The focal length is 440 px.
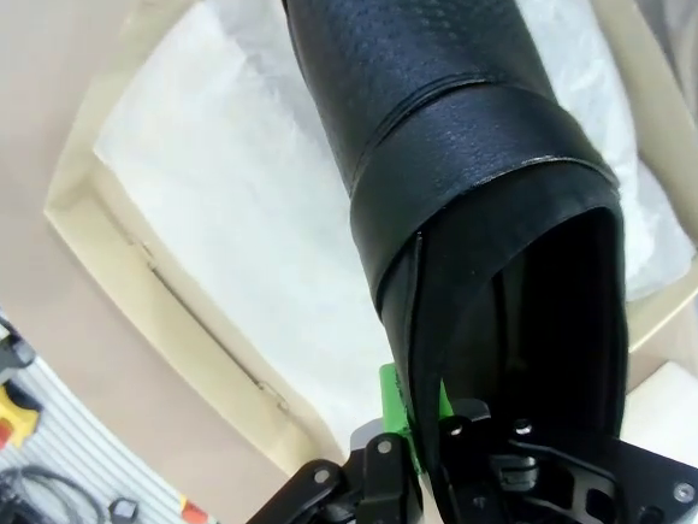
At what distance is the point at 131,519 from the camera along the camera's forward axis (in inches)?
24.62

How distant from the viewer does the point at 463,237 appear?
0.084m

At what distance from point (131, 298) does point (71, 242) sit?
0.219 feet

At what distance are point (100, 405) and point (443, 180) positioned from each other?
45.7 centimetres

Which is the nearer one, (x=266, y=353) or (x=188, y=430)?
(x=266, y=353)

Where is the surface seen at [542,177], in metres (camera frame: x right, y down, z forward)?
(0.039, -0.017, 0.081)

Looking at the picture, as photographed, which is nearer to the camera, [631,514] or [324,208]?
[631,514]

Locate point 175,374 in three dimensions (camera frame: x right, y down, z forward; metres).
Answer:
(-0.166, 0.106, 0.385)

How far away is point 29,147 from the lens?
12.18 inches

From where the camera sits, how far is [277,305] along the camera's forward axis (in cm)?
29.1

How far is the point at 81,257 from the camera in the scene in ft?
0.970

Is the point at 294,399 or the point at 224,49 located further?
the point at 294,399

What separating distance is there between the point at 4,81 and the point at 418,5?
15.63 inches

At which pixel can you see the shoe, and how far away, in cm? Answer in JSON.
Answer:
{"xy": [433, 121], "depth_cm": 9.1}

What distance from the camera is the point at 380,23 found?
0.101 m

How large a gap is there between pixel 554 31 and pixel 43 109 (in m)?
0.395

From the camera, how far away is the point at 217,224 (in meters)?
0.276

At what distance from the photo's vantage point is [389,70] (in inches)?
3.91
